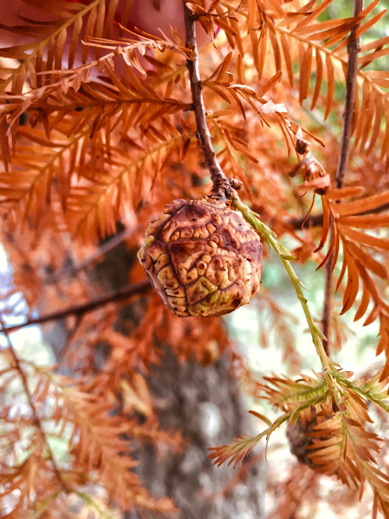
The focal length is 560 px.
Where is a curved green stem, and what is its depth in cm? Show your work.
Location: (298, 288)
Endpoints: (235, 198), (337, 399)
Size in pixels = sqrt((337 - 235)^2 + (399 - 198)^2) = 225 px
Physical size: about 4.8 cm
Depth = focal length * physical size / size in pixels = 560 * 4.8 / 225 = 11.9 cm
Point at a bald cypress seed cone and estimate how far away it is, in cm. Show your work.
Location: (202, 258)
Endpoints: (155, 219), (251, 297)
Size in pixels = sqrt((251 - 155)^2 + (297 - 219)^2) = 124 px
Physical size: about 2.6 cm
Depth = focal length * physical size / size in pixels = 560 * 2.6 / 124 = 11.7 cm
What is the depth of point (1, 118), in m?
0.130
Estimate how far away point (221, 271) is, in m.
0.116
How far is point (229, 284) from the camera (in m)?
0.116
